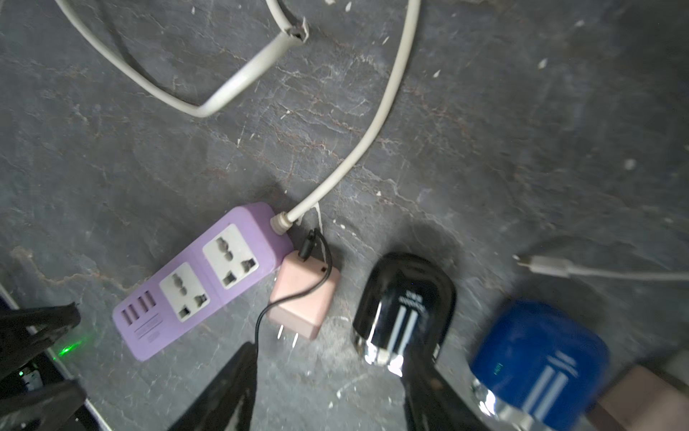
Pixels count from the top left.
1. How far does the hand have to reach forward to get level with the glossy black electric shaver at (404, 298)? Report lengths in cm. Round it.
5 cm more.
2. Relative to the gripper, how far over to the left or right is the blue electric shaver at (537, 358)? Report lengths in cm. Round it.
Looks like 11 cm to the right.
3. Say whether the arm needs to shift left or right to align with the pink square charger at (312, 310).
Going by the photo, left.
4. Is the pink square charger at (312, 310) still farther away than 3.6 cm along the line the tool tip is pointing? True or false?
True
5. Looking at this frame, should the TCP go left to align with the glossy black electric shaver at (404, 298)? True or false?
False
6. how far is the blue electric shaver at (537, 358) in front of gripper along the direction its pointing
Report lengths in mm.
Something like 22 mm.
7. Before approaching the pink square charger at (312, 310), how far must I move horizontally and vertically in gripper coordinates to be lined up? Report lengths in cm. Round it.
You'd move 1 cm to the left and 4 cm down.
